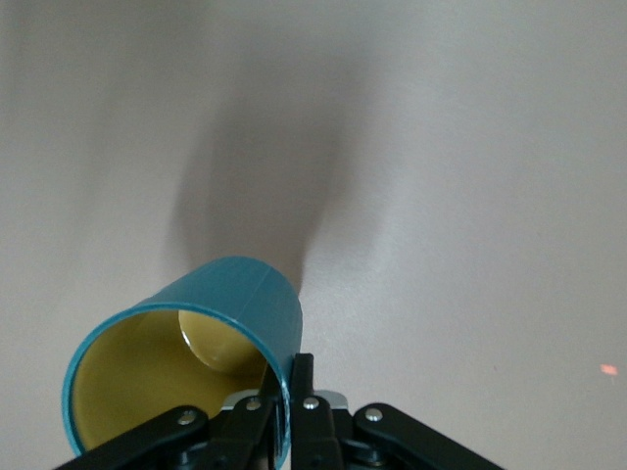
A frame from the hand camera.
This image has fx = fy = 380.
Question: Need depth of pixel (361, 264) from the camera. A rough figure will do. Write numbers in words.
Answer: ten inches

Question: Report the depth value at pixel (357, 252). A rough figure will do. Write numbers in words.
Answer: ten inches

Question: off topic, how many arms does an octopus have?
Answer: An octopus has eight arms.

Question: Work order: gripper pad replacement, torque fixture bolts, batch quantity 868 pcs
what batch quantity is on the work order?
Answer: The batch quantity is 868 pcs.

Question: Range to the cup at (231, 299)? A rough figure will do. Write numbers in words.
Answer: six inches

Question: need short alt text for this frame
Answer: Blue and yellow cup at a black gripper

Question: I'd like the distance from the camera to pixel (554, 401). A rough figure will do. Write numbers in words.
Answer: eleven inches

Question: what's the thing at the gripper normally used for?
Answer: It's a cup, normally used for holding drinks.

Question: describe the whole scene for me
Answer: A blue cup with a yellow inside is at the black gripper fingers, with its open end facing the camera. The surface behind it is plain and light grey, with a soft shadow above the cup. There's also a small reddish-orange spot over on the right.

